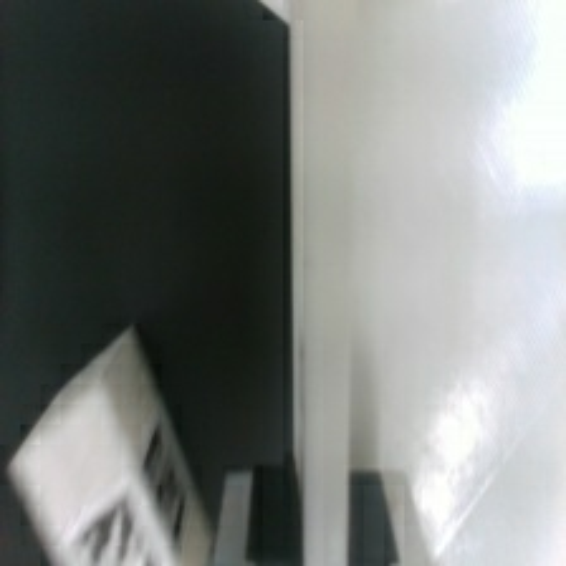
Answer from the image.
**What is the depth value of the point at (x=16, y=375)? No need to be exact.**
The camera is 0.15m from the point at (x=16, y=375).

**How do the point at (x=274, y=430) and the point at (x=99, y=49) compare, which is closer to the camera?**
The point at (x=99, y=49), I think.

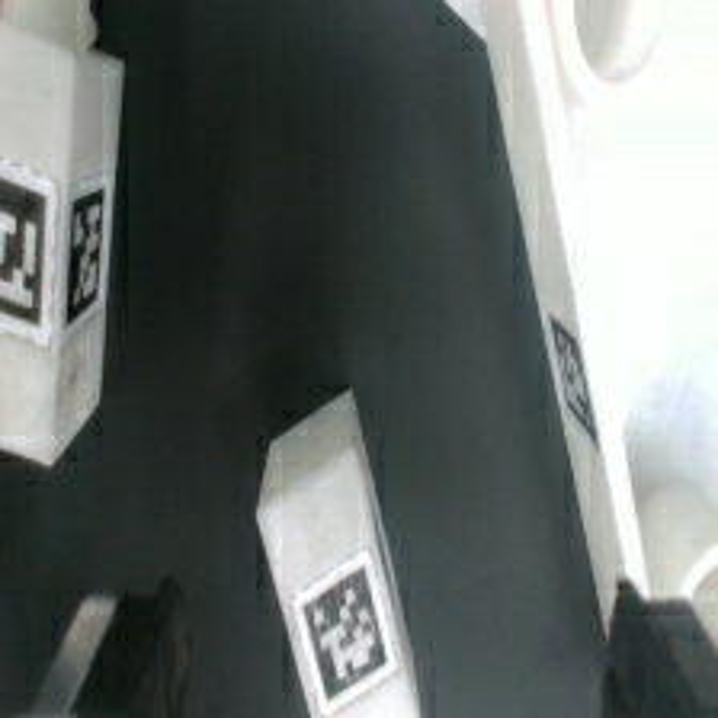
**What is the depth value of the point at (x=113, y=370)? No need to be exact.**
The camera is 0.17m from the point at (x=113, y=370).

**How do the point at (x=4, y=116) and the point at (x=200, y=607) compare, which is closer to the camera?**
The point at (x=4, y=116), I think.

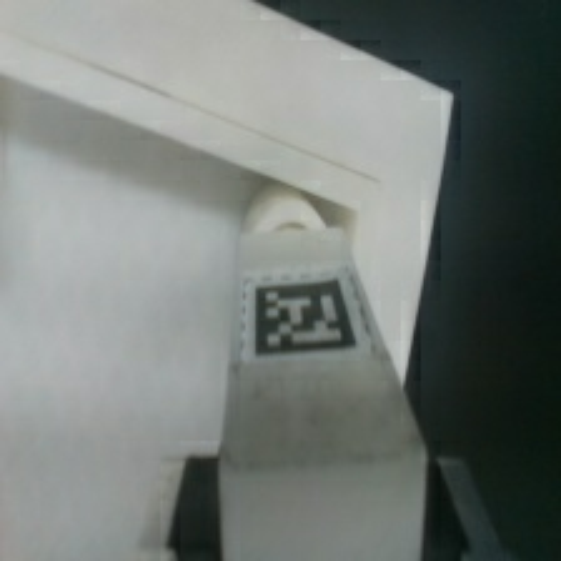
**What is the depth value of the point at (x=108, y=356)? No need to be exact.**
The camera is 0.16m from the point at (x=108, y=356).

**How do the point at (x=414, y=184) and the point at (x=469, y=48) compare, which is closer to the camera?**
The point at (x=414, y=184), I think.

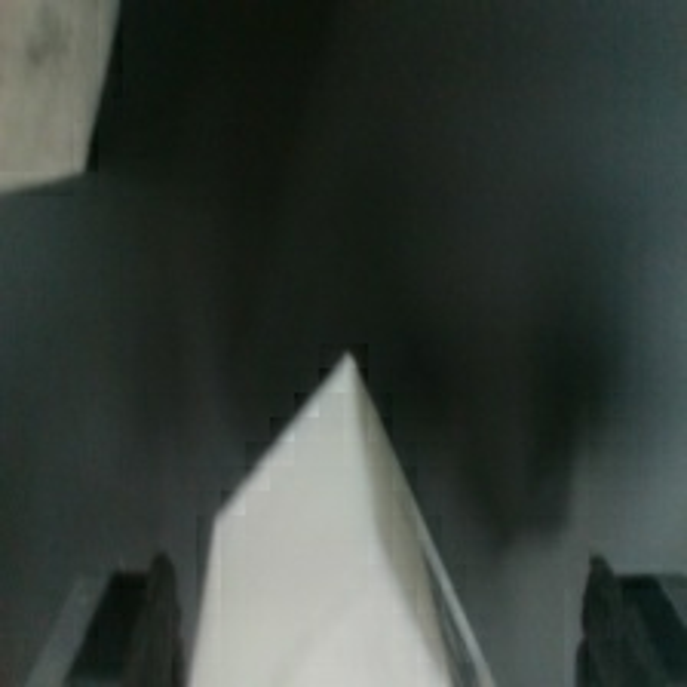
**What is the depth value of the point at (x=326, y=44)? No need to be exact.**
The camera is 0.09m from the point at (x=326, y=44).

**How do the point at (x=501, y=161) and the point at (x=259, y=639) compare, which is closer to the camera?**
The point at (x=259, y=639), I think.

